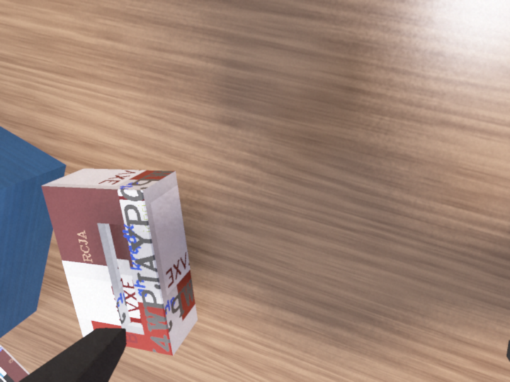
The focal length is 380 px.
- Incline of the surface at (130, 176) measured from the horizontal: 90°
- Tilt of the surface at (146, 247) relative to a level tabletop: 0°
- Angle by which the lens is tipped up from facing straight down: 27°
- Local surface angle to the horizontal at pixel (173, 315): 90°
